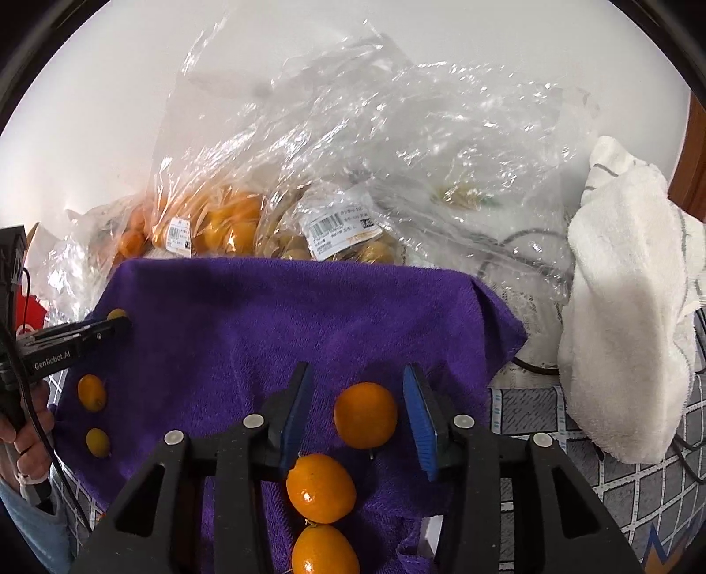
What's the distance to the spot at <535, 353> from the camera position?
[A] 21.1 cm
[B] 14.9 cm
[B] 14.9 cm

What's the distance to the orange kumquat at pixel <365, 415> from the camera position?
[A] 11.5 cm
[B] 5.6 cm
[A] 11.5 cm

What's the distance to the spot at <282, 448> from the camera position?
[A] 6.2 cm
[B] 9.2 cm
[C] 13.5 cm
[A] 6.2 cm

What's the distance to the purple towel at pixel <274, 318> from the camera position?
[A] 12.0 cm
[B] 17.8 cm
[B] 17.8 cm

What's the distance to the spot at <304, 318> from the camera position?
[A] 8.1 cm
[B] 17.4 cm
[B] 17.4 cm

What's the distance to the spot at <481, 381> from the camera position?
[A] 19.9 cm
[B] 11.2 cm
[B] 11.2 cm

